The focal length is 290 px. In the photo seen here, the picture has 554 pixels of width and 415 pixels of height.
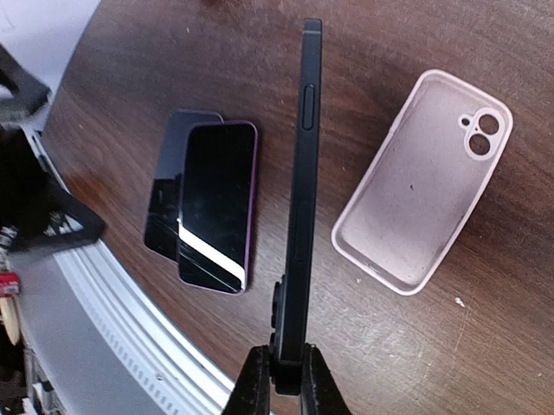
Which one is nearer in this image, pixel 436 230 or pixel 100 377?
pixel 436 230

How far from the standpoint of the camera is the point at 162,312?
0.285 meters

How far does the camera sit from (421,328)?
182 mm

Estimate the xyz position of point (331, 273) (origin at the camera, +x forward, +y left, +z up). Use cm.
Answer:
(21.3, -3.7, -5.1)

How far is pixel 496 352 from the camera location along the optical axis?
155 millimetres

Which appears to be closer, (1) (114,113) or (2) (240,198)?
(2) (240,198)

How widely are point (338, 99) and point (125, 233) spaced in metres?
0.275

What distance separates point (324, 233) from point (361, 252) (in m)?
0.031

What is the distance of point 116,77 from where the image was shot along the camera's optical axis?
34.9 cm

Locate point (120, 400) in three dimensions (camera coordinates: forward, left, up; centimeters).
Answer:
(32.6, 24.0, -29.2)

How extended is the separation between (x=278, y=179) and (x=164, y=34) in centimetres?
25.8

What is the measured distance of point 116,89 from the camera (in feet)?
1.133

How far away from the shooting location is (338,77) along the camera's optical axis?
216 millimetres

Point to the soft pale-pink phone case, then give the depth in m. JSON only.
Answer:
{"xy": [423, 190], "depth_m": 0.186}

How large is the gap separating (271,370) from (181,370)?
0.844 ft

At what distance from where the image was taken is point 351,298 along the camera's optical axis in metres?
0.205

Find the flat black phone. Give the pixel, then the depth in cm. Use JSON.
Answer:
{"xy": [303, 174], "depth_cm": 9.2}

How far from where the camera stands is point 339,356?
0.674 feet

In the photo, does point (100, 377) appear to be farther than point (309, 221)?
Yes
